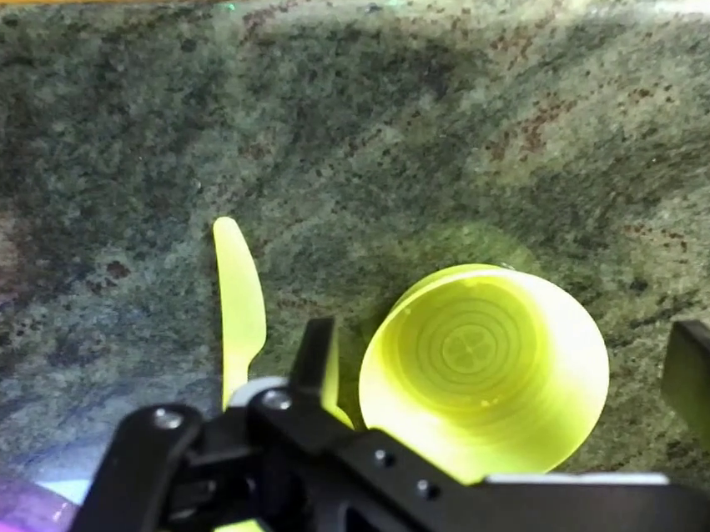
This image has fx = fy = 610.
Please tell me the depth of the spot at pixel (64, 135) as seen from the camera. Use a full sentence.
The depth at the spot at pixel (64, 135) is 301 mm.
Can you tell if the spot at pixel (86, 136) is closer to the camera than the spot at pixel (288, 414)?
No
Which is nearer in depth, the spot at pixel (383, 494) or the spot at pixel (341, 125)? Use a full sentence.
Between the spot at pixel (383, 494) and the spot at pixel (341, 125), the one more in the foreground is the spot at pixel (383, 494).
